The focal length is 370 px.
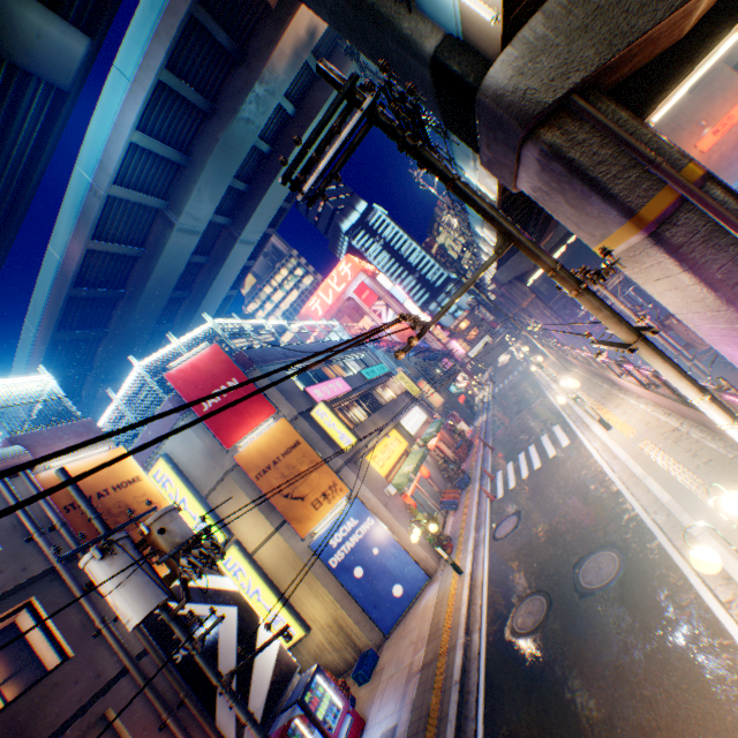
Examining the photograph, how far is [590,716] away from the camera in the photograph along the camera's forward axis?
6.11 meters

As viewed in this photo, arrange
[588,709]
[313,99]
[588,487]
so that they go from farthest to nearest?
[313,99] > [588,487] > [588,709]

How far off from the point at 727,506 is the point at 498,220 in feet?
14.5

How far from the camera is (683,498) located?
7996mm

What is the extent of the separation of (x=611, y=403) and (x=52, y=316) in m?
31.2

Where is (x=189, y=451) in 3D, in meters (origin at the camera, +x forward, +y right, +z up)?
(15.43, -7.50, -3.45)

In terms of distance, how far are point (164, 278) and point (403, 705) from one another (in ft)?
84.7

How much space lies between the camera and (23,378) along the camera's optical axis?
1202 cm

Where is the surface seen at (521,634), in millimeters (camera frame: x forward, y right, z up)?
(8836, 3659, -6365)

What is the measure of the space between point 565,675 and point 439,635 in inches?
191

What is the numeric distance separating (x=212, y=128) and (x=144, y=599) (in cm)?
2269

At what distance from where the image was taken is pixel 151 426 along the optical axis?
16.0 m

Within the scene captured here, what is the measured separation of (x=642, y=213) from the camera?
7418 millimetres

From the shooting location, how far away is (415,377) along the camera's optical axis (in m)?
42.8

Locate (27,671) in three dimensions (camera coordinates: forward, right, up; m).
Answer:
(8.23, -7.63, -6.75)

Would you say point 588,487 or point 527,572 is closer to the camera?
point 527,572

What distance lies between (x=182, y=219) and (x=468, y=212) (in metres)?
17.6

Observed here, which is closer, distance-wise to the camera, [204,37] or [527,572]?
[527,572]

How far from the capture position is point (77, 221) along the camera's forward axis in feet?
67.7

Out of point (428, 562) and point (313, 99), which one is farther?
point (313, 99)

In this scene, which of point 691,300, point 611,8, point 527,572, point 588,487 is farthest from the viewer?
point 588,487

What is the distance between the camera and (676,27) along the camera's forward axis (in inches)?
277

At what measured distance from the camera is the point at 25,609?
8633mm
